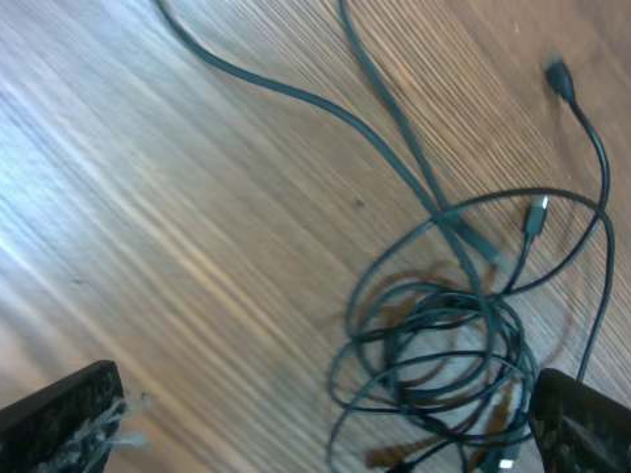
The arm's lateral step to align the jaws with the plug at [558, 72] is 12.2 cm to the right.
The approach depth from the fingertips to the plug at [558, 72] is about 17.4 cm.
